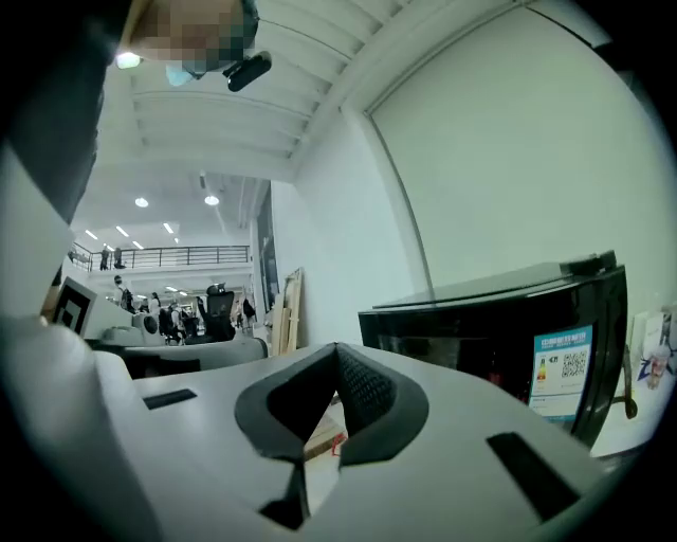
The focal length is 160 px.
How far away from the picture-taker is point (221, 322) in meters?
1.670

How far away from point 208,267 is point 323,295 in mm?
6730

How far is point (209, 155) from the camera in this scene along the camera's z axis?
129.5cm

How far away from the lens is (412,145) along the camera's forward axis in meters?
0.845

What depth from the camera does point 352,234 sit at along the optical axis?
1.141 m

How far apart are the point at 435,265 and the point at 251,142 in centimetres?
224.5

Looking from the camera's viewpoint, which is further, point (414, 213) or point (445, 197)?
point (414, 213)

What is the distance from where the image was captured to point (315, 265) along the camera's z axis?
5.243ft

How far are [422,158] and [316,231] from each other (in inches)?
43.25

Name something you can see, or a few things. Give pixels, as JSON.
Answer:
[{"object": "fridge", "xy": [508, 328]}]

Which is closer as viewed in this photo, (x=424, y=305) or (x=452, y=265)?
(x=424, y=305)

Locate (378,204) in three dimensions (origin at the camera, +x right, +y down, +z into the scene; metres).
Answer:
(0.244, -0.392, 0.928)

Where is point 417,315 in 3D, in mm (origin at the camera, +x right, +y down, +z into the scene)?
(116, 70, 216)

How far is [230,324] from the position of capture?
179.1cm

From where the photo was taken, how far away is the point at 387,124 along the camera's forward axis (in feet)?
3.171

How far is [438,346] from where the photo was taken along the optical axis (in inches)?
7.45

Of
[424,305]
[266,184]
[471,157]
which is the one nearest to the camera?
[424,305]

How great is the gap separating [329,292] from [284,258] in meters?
1.312
